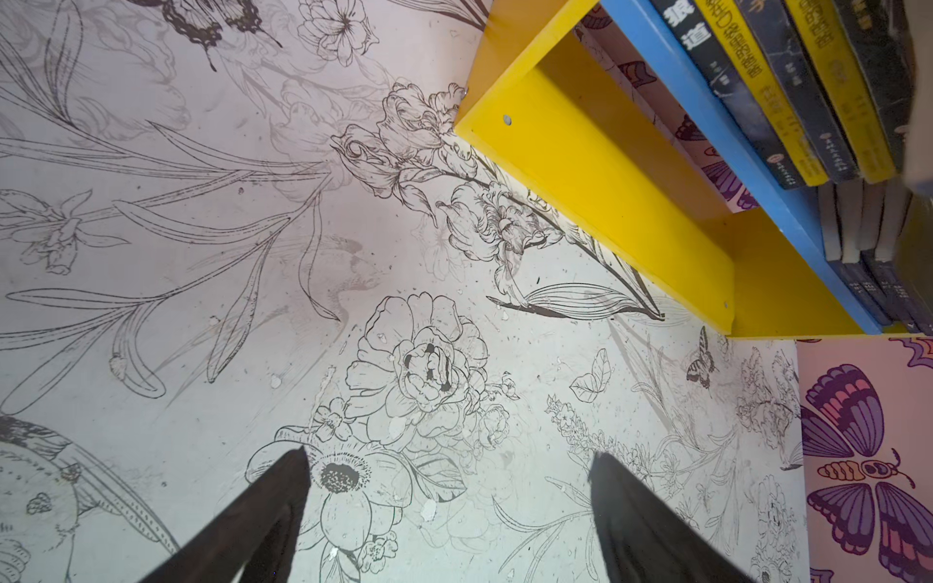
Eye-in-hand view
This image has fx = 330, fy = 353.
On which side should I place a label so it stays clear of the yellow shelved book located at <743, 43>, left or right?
Left.
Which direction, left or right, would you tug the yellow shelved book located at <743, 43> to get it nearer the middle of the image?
Left.
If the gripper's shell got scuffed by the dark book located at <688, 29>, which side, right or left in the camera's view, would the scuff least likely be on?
Left.
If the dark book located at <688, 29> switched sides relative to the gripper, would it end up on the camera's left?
Yes.
